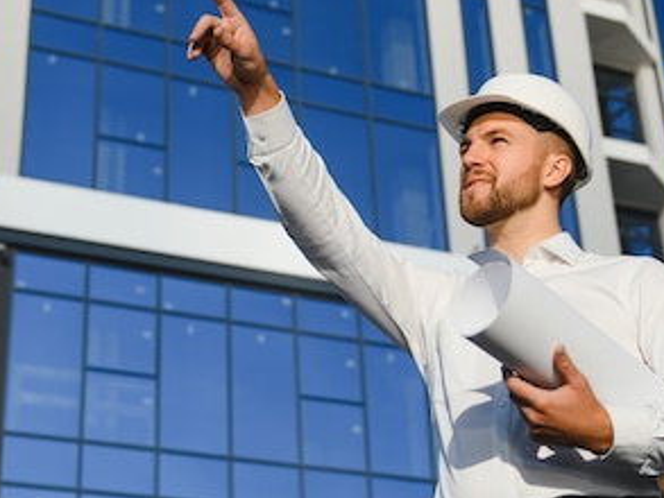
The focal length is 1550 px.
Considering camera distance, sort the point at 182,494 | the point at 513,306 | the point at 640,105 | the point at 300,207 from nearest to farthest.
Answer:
the point at 513,306
the point at 300,207
the point at 182,494
the point at 640,105

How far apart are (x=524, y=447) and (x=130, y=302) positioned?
74.0 feet

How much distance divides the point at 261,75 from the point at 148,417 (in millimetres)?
21571

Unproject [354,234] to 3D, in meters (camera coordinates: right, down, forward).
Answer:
(0.06, -0.04, 3.96)

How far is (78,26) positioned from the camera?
28.0 m

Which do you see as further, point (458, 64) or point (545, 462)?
point (458, 64)

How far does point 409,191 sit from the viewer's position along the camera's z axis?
29.7 meters

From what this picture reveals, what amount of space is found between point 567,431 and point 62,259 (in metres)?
23.2

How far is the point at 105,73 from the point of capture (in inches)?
1095

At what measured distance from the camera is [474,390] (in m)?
3.79

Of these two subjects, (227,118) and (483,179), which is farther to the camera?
(227,118)

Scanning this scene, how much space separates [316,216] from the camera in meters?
3.85

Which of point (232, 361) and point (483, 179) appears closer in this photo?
point (483, 179)

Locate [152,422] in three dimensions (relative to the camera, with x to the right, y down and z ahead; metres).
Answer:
(-2.88, 2.79, 24.96)

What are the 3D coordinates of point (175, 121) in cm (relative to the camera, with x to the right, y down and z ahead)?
(-279, -229, 2782)

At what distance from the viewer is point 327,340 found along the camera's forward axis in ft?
89.4

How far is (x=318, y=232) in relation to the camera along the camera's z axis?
152 inches

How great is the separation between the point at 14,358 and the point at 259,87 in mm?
21446

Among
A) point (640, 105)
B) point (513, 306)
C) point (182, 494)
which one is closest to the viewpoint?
point (513, 306)

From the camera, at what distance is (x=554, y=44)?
112 feet

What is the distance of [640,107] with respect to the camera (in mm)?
36671

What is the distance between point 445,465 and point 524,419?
56 centimetres

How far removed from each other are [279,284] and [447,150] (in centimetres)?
541
